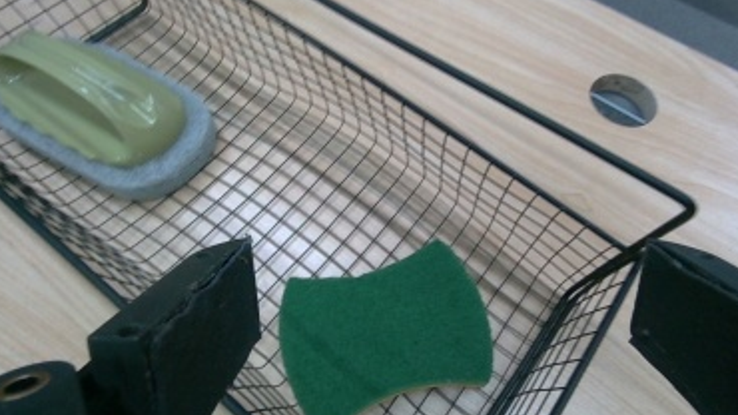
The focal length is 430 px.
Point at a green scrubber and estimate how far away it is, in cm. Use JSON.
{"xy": [385, 332], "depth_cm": 21.0}
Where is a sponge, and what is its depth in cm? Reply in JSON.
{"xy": [146, 180], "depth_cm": 24.4}
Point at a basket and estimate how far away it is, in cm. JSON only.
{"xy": [342, 178], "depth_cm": 27.5}
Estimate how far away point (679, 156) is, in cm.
29.6
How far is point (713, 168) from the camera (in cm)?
29.4
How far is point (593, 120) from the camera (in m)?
0.306
